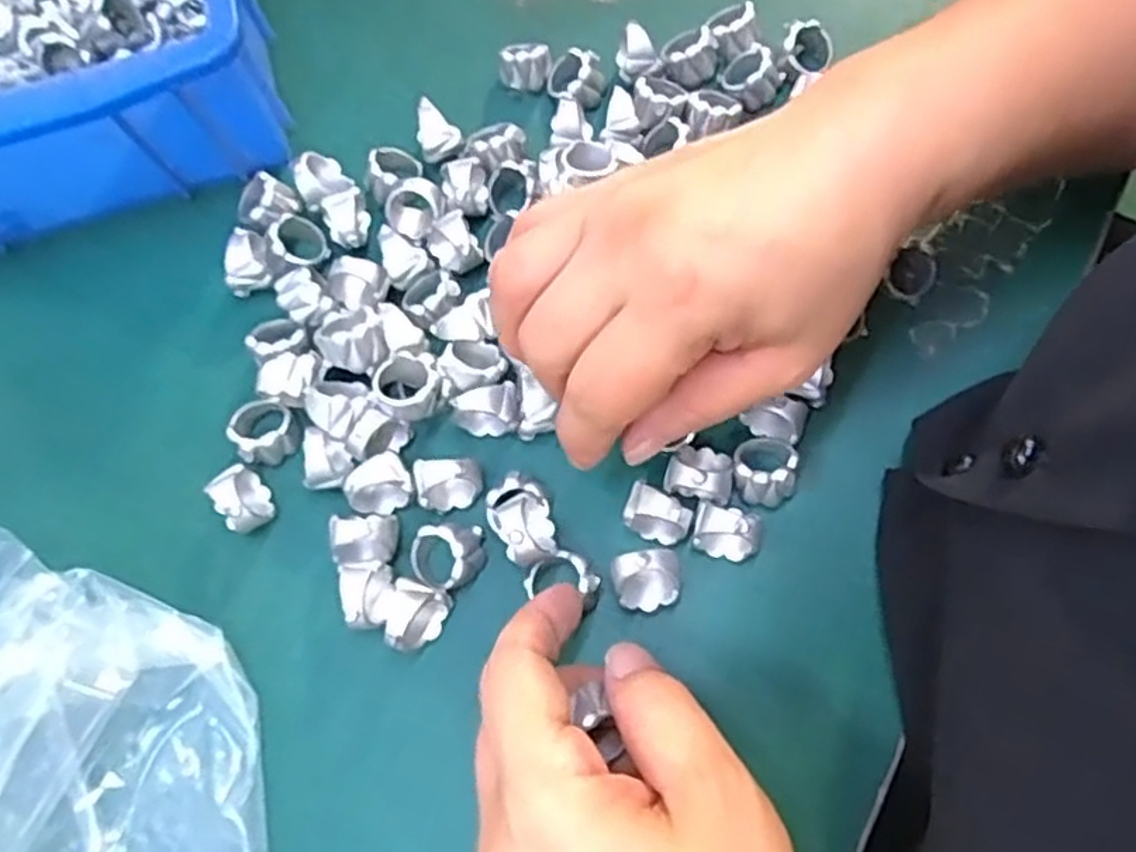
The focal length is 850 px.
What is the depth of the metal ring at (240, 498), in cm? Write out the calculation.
Edges: (221, 472), (263, 528)
Real size ≈ 2.3 cm
Size in the image = sqrt((263 - 221)^2 + (528 - 472)^2) = 70 px
Depth = focal length * real size / size in the image = 850 * 2.3 / 70 = 27.9 cm
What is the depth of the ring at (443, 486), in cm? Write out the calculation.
Edges: (413, 486), (483, 486)
Real size ≈ 2.3 cm
Size in the image = 483 - 413 = 70 px
Depth = focal length * real size / size in the image = 850 * 2.3 / 70 = 27.9 cm
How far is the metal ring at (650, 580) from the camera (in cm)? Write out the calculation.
Edges: (611, 580), (680, 580)
Real size ≈ 2.2 cm
Size in the image = 680 - 611 = 69 px
Depth = focal length * real size / size in the image = 850 * 2.2 / 69 = 27.1 cm
